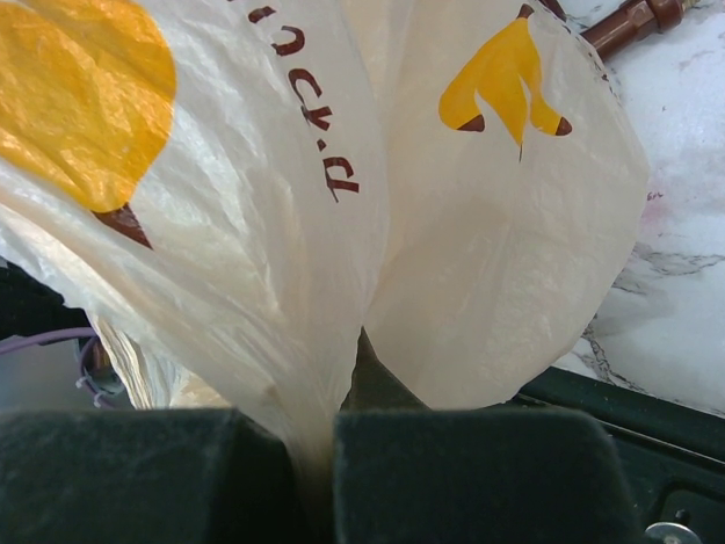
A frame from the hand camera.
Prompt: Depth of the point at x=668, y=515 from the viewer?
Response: 248 millimetres

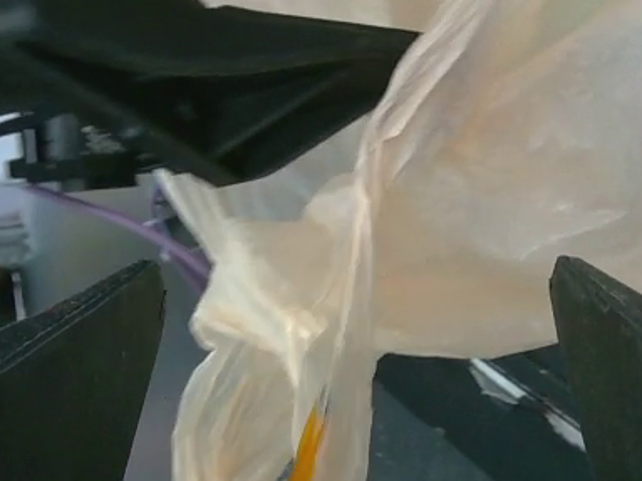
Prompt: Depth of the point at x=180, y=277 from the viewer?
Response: 590 millimetres

